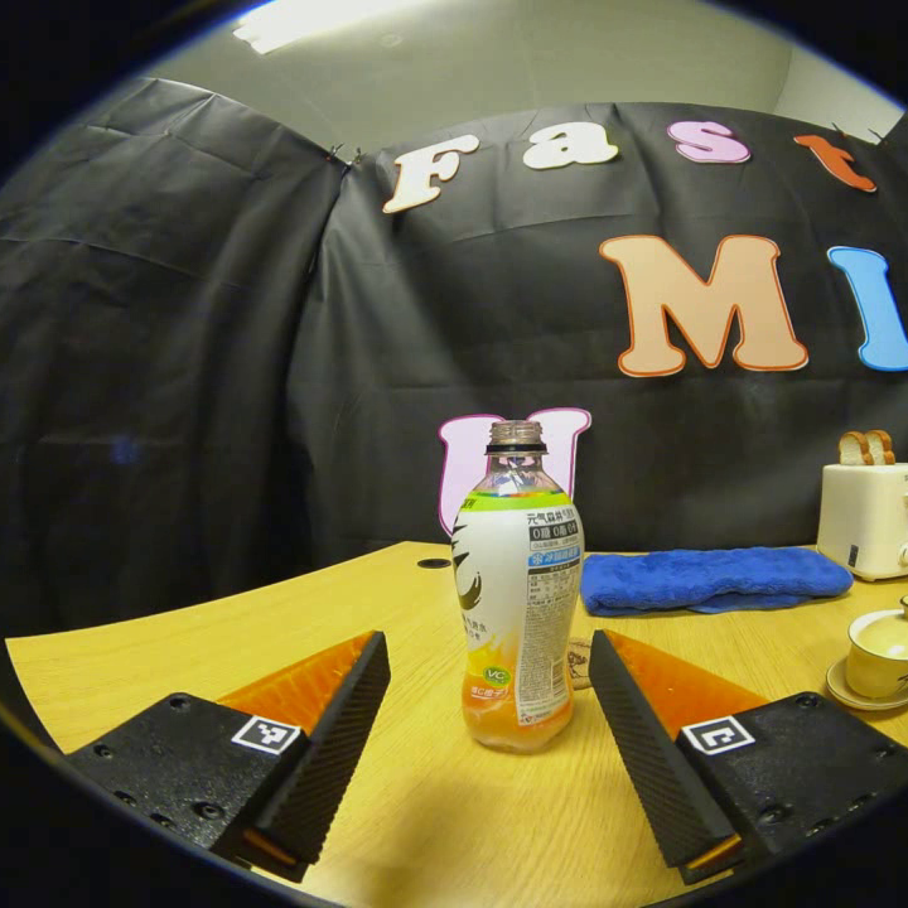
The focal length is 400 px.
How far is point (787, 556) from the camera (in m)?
0.406
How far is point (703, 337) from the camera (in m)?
0.589
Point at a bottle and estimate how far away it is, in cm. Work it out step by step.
Position in the image: (518, 527)
Opposite edges: (457, 586), (579, 586)
Apparent size = 579 - 457 = 122 px
True size ≈ 5.5 cm
Depth = focal length × true size / apparent size = 400 × 5.5 / 122 = 18.0 cm
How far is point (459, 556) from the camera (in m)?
0.172
